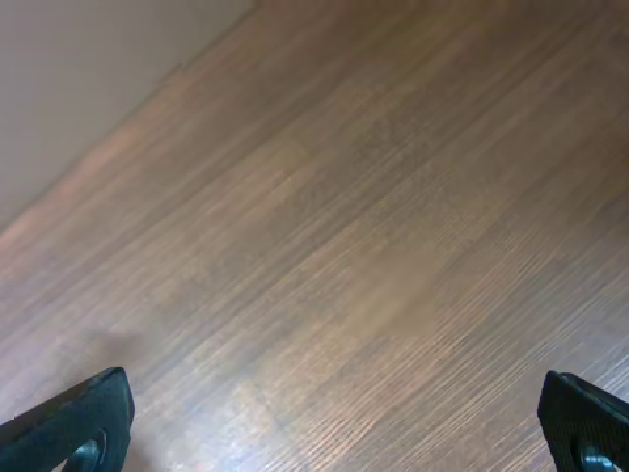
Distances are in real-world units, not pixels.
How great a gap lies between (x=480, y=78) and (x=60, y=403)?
410mm

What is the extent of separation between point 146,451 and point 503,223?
0.359m

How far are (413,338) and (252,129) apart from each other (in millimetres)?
252

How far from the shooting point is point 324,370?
0.352 meters

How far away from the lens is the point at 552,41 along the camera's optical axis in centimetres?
38.0

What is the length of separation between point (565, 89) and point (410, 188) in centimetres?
16.7

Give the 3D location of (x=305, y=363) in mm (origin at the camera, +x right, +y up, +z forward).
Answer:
(-6, -107, 357)

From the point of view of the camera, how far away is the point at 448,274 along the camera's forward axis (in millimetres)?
348

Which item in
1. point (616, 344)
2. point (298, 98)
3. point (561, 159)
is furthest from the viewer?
point (298, 98)

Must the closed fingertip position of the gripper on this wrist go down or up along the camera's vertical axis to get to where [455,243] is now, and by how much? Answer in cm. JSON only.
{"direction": "up", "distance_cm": 2.8}

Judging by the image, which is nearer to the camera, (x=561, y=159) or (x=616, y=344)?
(x=616, y=344)

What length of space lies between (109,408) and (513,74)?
1.356 ft

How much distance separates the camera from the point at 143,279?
1.350 feet

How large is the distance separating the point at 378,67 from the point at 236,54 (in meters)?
0.153

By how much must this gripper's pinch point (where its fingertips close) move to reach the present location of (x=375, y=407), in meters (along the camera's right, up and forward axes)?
(0.042, -0.102, 0.241)

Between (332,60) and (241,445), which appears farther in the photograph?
(332,60)

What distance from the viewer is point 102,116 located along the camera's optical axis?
0.440 metres

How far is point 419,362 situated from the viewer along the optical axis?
33.6cm

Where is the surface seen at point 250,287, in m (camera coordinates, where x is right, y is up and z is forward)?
(-0.056, -0.046, 0.385)

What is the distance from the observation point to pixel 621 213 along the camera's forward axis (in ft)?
1.078

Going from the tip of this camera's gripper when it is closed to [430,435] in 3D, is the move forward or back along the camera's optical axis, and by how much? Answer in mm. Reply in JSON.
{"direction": "forward", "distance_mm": 226}

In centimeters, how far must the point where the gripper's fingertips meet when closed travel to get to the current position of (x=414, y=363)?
26.2

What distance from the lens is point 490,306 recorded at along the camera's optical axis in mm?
334

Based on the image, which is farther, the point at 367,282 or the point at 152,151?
the point at 152,151

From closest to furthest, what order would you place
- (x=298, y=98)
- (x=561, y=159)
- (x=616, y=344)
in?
(x=616, y=344)
(x=561, y=159)
(x=298, y=98)

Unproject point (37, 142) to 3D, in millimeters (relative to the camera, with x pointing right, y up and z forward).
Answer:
(-259, 88, 416)

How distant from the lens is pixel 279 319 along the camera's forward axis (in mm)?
372
